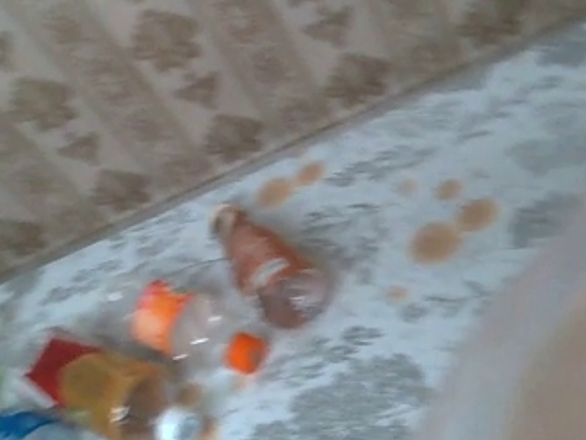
(1) For my depth test, please say which of the surface at 583,132 and the surface at 209,220 is the farther object.
Solution: The surface at 209,220.
(2) For my depth test, please say which of the surface at 467,394 and the surface at 186,88 is the farther object.
Solution: The surface at 186,88.
(3) For my depth test, please say which of the surface at 526,337 and the surface at 467,130 is the farther object.
Solution: The surface at 467,130.
(4) The surface at 86,305 closer than 150 cm to the lens?
Solution: Yes.
